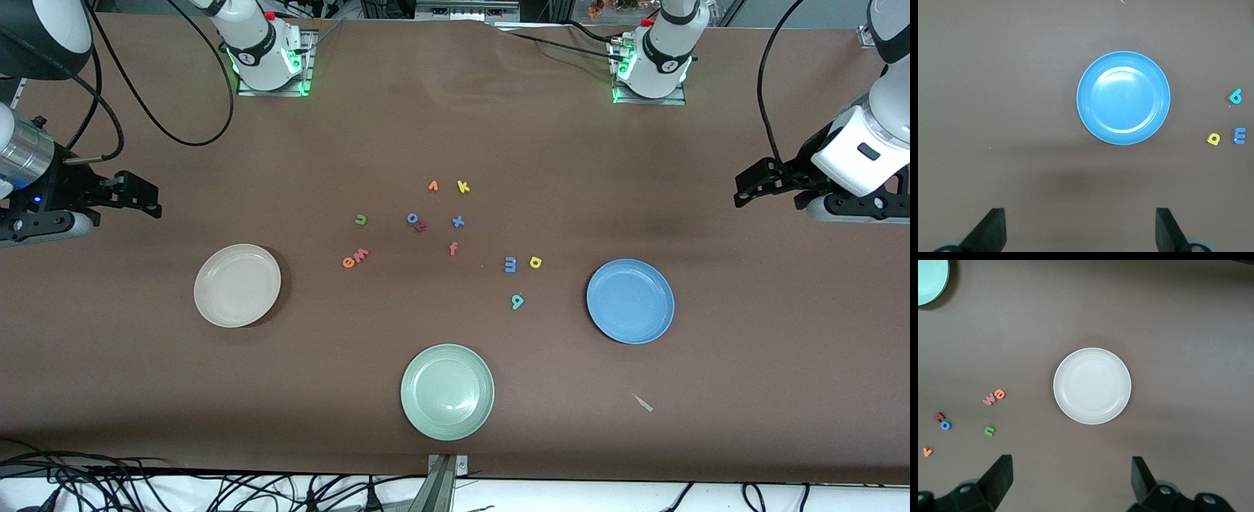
If I'm looking through this camera, how far away is the blue plate at (1123, 97)? Answer in a sentence.
Relative to the camera, the blue plate at (1123, 97) sits at a depth of 21.5 in.
If I'm looking through this camera, how far away is the spot at (1126, 121)? Answer in a sentence.
Relative to the camera, the spot at (1126, 121) sits at a depth of 21.8 in.
If I'm looking through this camera, how far away is the spot at (1042, 122)? Answer in a sentence.
Relative to the camera, the spot at (1042, 122) sits at a depth of 22.2 in.
If I'm looking through this camera, how far away is the spot at (983, 136)? Answer in a sentence.
Relative to the camera, the spot at (983, 136) sits at a depth of 22.4 in.
If I'm looking through this camera, how far away is the spot at (1085, 51)? Answer in a sentence.
Relative to the camera, the spot at (1085, 51) sits at a depth of 21.4 in.
If I'm looking through this camera, how far away is the spot at (958, 12)? Answer in a sentence.
Relative to the camera, the spot at (958, 12) sits at a depth of 21.1 in.
what is distance of the spot at (1099, 71) to the camera
Answer in a sentence.
From the lens, the spot at (1099, 71) is about 21.1 in away.
How far do you reckon the blue plate at (1123, 97) is from the spot at (983, 136)? Answer in a sentence.
The estimated distance from the spot at (983, 136) to the blue plate at (1123, 97) is 12.5 in.
